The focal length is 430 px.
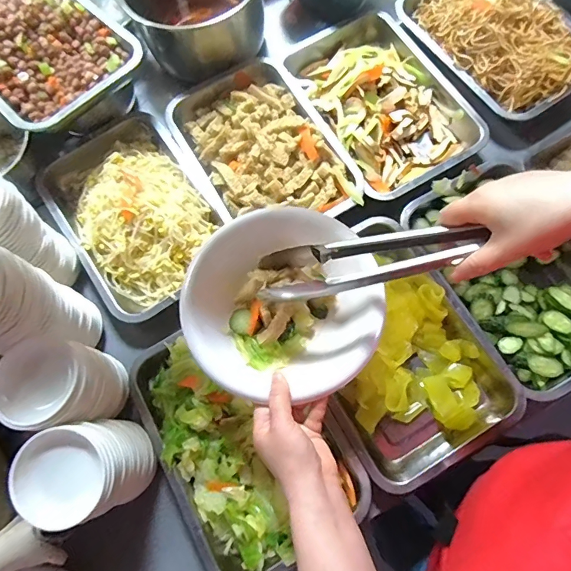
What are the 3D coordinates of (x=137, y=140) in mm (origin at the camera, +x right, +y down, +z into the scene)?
(-228, -223, 661)

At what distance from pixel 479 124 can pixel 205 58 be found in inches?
16.59

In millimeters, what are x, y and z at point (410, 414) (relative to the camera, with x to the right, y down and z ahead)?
(157, 162, 541)

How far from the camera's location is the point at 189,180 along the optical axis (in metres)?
0.625

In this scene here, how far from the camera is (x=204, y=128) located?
65.7 cm

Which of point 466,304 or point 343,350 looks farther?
point 466,304

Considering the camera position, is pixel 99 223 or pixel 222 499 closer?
pixel 222 499

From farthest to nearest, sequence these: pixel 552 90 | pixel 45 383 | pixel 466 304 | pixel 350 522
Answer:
1. pixel 552 90
2. pixel 466 304
3. pixel 45 383
4. pixel 350 522

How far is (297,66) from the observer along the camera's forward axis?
27.53 inches

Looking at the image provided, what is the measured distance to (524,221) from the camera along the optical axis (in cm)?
33.1

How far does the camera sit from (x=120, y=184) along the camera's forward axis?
0.586 metres

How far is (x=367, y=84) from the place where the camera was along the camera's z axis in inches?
25.13

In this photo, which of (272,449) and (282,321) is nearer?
(272,449)

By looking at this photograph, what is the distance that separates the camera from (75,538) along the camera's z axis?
1.620 feet

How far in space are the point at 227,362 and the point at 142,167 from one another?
32.9 cm

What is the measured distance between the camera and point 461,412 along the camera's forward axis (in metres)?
0.526

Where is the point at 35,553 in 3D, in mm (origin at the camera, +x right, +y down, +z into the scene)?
(-269, 287, 462)

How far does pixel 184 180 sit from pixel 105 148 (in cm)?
14.0

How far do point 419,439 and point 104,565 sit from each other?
40.1 cm

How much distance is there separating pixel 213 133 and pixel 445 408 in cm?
50.1

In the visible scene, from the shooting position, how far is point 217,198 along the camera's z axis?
0.610 meters

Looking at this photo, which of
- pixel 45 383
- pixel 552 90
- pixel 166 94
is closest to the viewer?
pixel 45 383

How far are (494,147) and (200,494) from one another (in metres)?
0.638
